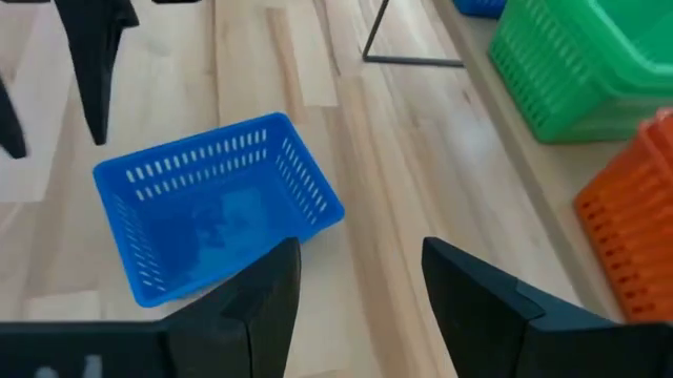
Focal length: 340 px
Q: Answer right or left: where is the blue basket near (208, 195) relative to the orange basket near (625, 200) in the photo?
A: left
Q: Along the horizontal axis, is the green basket near (580, 51) left of the end effector? Reply YES or NO.
A: NO.
Q: From the camera's point of view, does the blue basket near (208, 195) need to move closer or farther to get to the green basket near (580, 51)?
A: closer
Q: Which way, up or down in the image, would the green basket near (580, 51) have to slide to end up at the blue basket near (208, 195)?
A: down
Q: Which is it for the blue basket near (208, 195) to reach the orange basket near (625, 200): farther from the camera, or closer to it?
A: closer
Q: The direction from the green basket near (580, 51) to the orange basket near (625, 200) in the image: down or up?
A: down
